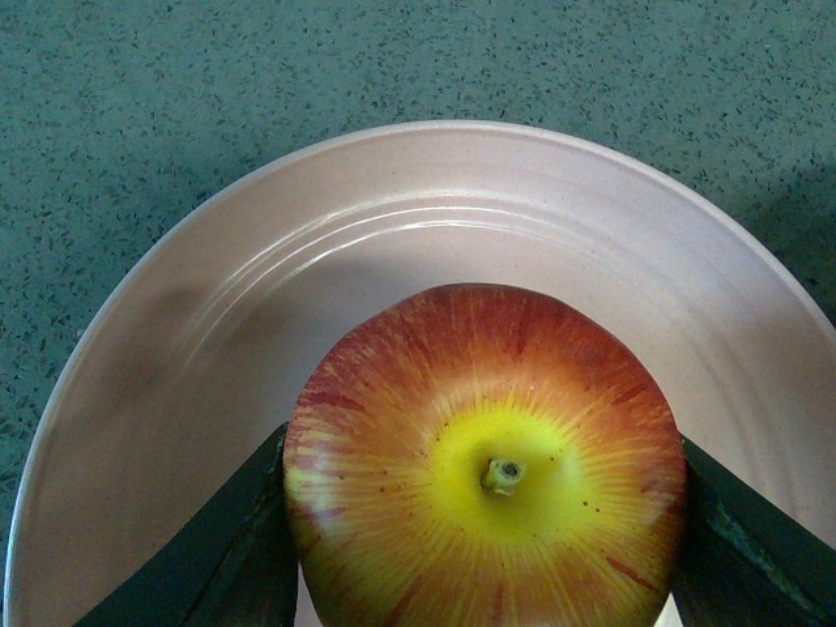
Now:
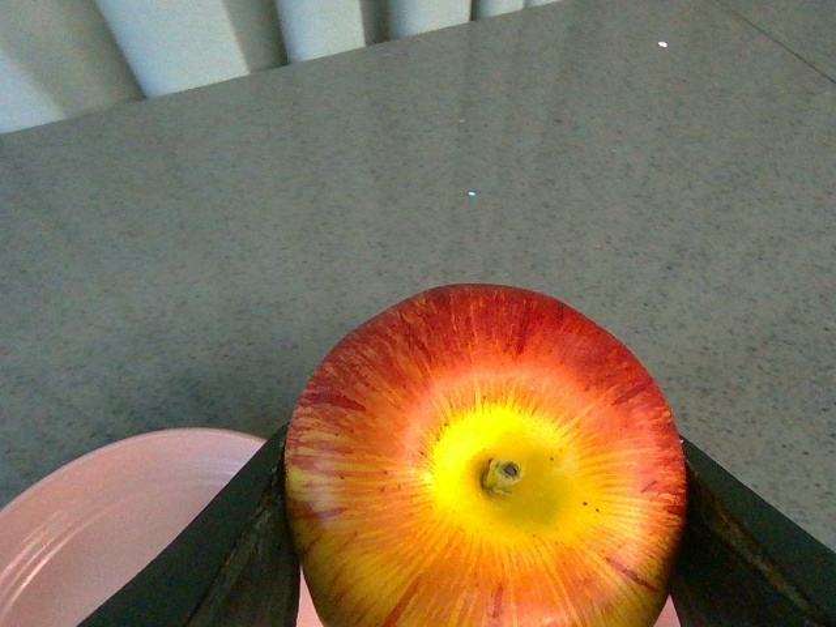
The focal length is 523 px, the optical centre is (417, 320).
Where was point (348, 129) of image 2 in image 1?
out of view
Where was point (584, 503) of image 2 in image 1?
moved
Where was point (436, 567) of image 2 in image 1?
moved
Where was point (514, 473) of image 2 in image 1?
moved
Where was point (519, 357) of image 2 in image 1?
moved
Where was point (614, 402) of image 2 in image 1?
moved
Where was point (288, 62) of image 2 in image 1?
out of view
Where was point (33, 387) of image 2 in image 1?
[263, 44]
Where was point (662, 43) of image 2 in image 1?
out of view
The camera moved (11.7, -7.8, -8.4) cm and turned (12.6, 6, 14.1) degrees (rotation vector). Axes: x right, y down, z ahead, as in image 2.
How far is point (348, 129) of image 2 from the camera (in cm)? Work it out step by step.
In image 1: out of view, so can't triangulate
Estimated depth ≈ 41.7 cm
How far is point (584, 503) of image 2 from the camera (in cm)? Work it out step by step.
In image 1: it moved, so can't triangulate
Estimated depth ≈ 7.5 cm
